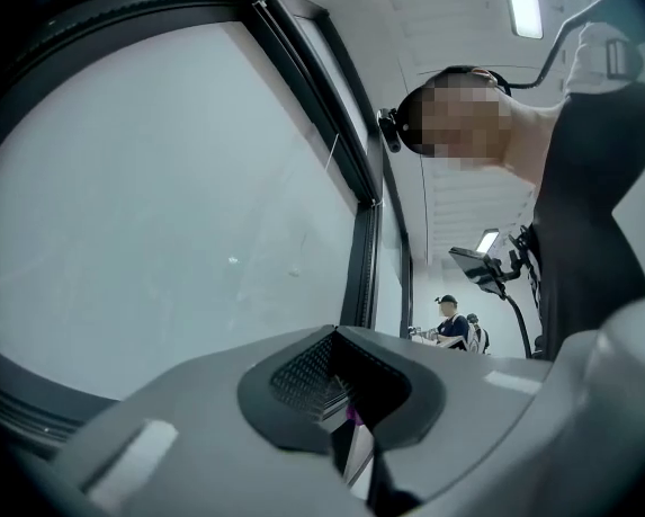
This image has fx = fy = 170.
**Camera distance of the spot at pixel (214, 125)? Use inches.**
8.8

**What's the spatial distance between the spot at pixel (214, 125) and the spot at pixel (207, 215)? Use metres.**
0.165

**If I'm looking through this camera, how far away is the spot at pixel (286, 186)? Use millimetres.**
390

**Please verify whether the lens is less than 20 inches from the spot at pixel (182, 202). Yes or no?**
yes

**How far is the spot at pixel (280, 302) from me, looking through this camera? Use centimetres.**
37.0

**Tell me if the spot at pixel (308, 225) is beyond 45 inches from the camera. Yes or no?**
no

